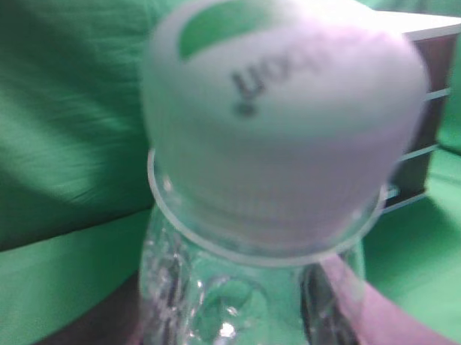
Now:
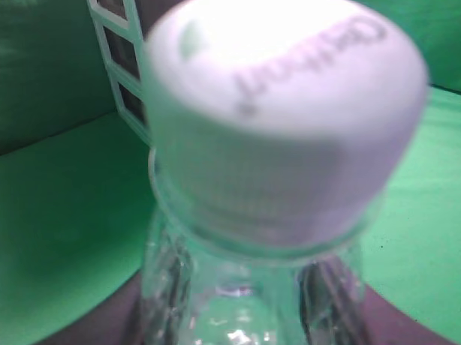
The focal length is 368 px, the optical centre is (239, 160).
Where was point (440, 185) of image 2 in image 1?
out of view
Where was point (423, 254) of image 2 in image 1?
out of view
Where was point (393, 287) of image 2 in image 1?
out of view
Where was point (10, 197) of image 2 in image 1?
[113, 268]
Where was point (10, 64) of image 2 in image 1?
[131, 139]
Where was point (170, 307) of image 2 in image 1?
on the gripper
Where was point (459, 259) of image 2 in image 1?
out of view
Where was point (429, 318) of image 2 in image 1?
out of view
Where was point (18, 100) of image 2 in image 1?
[132, 171]
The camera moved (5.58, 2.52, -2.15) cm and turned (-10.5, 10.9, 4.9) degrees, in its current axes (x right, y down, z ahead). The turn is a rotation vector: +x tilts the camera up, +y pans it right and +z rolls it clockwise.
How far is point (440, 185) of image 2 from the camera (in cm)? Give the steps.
In image 1: out of view, so can't triangulate
Estimated depth ≈ 52.2 cm
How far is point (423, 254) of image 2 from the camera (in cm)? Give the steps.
In image 1: out of view, so can't triangulate
Estimated depth ≈ 43.0 cm
